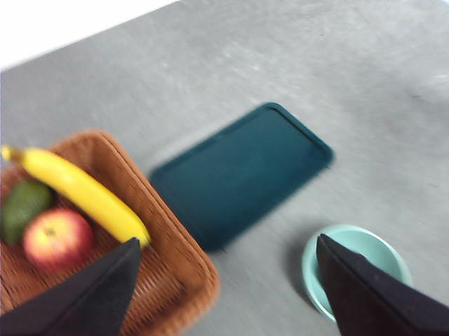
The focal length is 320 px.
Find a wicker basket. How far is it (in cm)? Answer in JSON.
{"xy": [175, 280], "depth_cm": 39.5}
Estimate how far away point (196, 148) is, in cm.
51.3
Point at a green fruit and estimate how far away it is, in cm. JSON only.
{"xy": [23, 207], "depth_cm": 37.8}
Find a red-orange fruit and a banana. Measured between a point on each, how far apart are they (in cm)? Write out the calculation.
Red-orange fruit: pixel (57, 237), depth ≈ 34.7 cm
Banana: pixel (84, 192), depth ≈ 39.8 cm
Gap in the image plane ≈ 4.5 cm
Depth gap = 39.8 - 34.7 = 5.1 cm
Total distance = sqrt(gap in the image plane^2 + depth gap^2) = sqrt(4.5^2 + 5.1^2) = 6.8 cm
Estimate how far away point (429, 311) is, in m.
0.07
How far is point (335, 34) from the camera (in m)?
0.70
